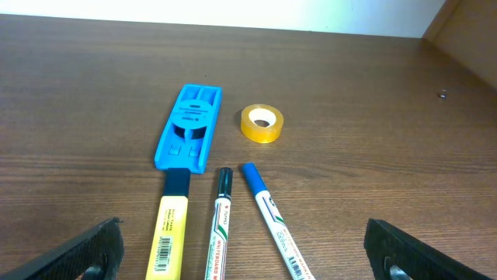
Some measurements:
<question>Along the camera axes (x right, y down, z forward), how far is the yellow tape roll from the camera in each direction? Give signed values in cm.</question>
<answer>(2.0, -3.3, 33.6)</answer>
